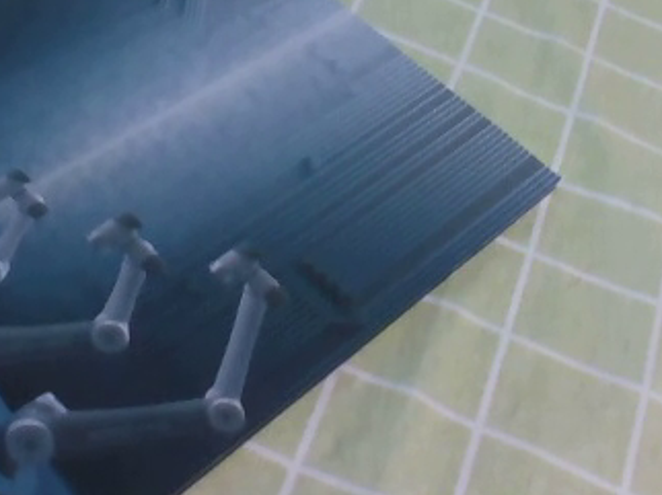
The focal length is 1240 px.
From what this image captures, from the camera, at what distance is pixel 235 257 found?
39.7 cm

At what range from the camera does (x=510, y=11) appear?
52.9 cm

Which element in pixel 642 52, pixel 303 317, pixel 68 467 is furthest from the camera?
pixel 642 52

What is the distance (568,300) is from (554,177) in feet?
0.19

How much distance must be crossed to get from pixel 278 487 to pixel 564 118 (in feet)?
0.70

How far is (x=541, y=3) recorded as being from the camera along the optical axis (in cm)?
53.8

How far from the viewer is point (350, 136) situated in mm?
448

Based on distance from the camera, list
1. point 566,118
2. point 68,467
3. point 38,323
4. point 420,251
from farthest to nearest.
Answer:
point 566,118, point 420,251, point 38,323, point 68,467

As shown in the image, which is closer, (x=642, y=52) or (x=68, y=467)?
(x=68, y=467)

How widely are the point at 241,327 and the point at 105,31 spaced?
13.2 cm

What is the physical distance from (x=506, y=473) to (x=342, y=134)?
13.8cm

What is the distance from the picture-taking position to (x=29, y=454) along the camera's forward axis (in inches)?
13.21

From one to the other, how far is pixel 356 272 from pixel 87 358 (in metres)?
0.10

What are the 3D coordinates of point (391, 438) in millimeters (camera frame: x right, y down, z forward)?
(18, 57, 373)

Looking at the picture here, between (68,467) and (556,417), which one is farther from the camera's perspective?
(556,417)

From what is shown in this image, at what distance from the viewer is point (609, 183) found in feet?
1.56

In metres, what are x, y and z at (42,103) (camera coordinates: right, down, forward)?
(-0.097, -0.048, 0.414)

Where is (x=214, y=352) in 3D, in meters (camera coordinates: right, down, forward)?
(-0.035, 0.031, 0.373)

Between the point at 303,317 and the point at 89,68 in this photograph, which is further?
the point at 89,68

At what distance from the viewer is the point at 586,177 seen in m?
0.47

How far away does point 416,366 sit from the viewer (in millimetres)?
393

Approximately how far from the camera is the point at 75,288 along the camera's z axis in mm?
372

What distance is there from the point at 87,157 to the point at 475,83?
0.542 ft
